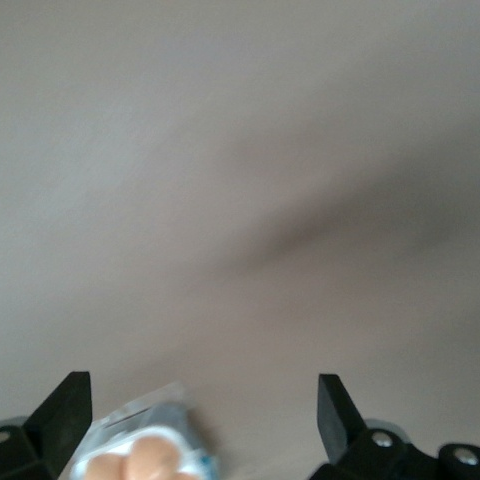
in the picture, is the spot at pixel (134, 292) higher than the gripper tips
yes
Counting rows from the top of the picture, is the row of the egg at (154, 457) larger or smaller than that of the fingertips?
larger
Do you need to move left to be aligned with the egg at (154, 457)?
yes
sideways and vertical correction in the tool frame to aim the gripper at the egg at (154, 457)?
left by 0.051 meters, then down by 0.127 meters
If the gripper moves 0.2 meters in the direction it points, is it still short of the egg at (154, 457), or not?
no
